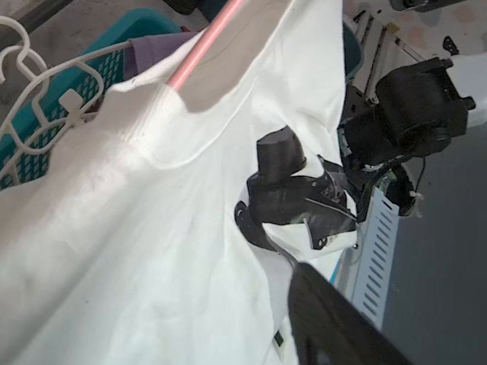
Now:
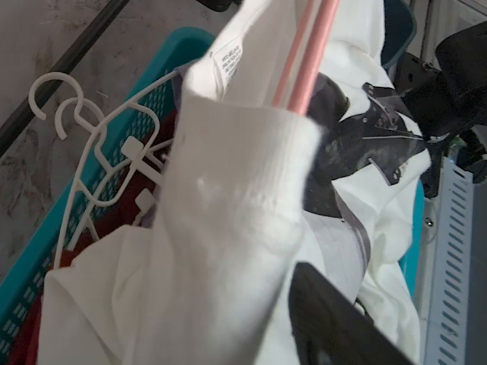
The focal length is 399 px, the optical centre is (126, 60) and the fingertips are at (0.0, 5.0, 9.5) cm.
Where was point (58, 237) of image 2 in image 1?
out of view
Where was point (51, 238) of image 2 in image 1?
out of view
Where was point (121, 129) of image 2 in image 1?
[64, 87]
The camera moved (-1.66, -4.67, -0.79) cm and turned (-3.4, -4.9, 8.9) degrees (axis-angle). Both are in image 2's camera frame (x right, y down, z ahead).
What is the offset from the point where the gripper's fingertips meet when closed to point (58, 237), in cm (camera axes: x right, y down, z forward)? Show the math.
Same point in image 1: out of view, so can't triangulate
Depth ≈ 26.3 cm
Right of the camera ≈ -4.4 cm
Down from the camera ≈ 10.9 cm
From the fingertips = (right, down, depth) - fingertips = (-4.4, 10.9, 26.3) - (0.0, 5.0, 9.5) = (-4.4, 5.9, 16.8) cm
If I closed now, would that point be between the fingertips? no
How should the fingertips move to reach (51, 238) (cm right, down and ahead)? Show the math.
Same point in image 1: out of view, so can't triangulate
Depth ≈ 28.3 cm
Right of the camera ≈ -5.3 cm
Down from the camera ≈ 11.8 cm
From the fingertips = (right, down, depth) - fingertips = (-5.3, 11.8, 28.3) - (0.0, 5.0, 9.5) = (-5.3, 6.8, 18.8) cm
If I closed now, would that point be between the fingertips? no
